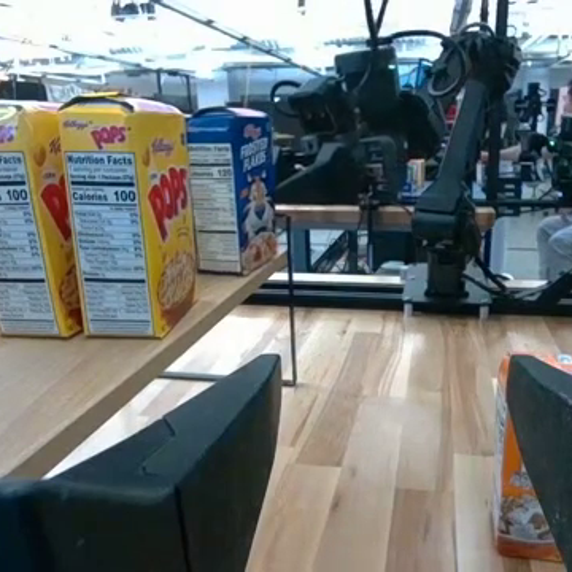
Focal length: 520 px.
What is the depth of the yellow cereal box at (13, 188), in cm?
26.9
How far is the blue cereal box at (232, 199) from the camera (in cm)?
38.9
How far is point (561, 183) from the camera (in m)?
1.900
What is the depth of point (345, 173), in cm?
47.4
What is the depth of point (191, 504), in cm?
6.2
